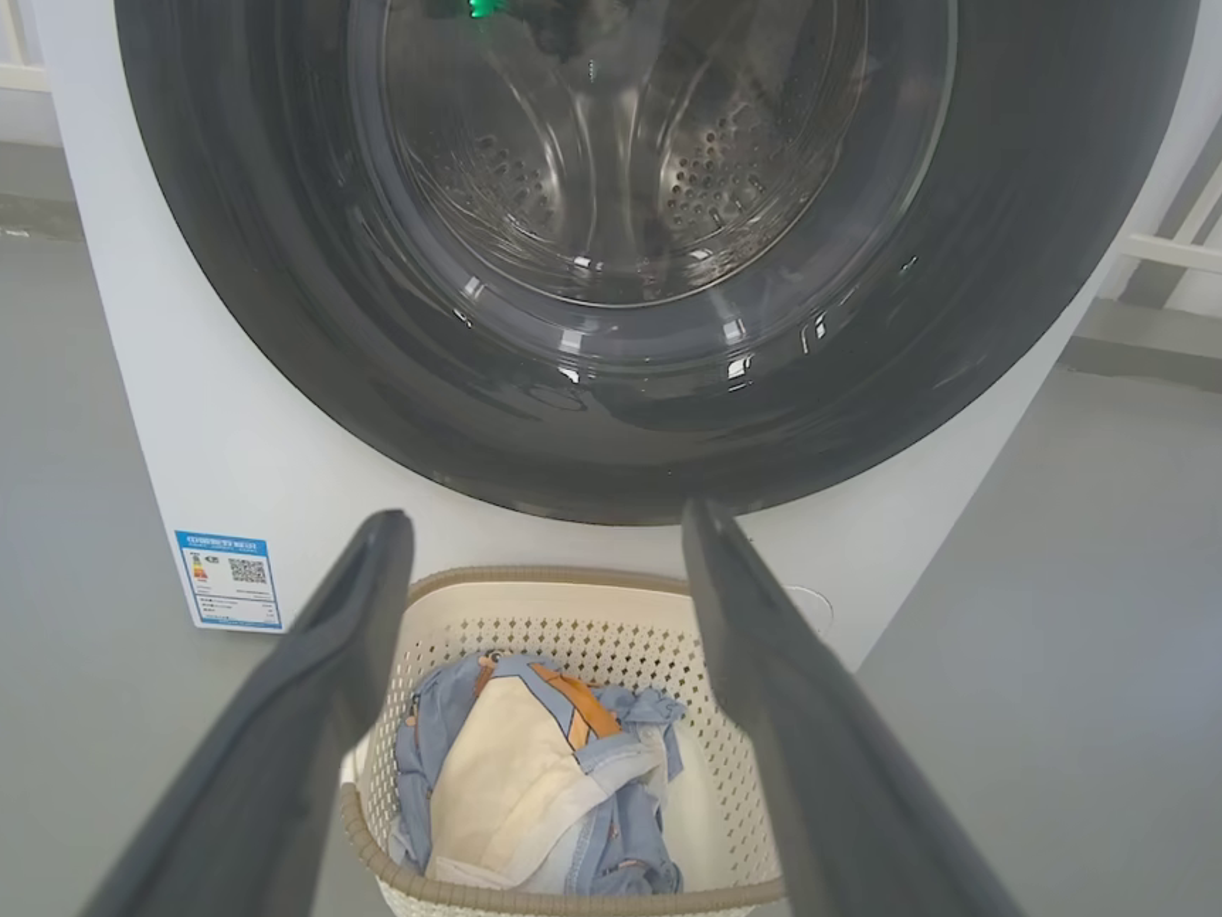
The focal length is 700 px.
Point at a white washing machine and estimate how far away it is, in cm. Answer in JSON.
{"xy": [603, 201], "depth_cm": 42.2}
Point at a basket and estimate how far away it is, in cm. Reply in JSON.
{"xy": [608, 620], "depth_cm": 53.0}
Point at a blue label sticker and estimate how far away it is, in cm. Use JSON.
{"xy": [224, 560], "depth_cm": 50.9}
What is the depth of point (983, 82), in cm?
32.6
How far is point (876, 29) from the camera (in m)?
0.34
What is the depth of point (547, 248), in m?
0.43
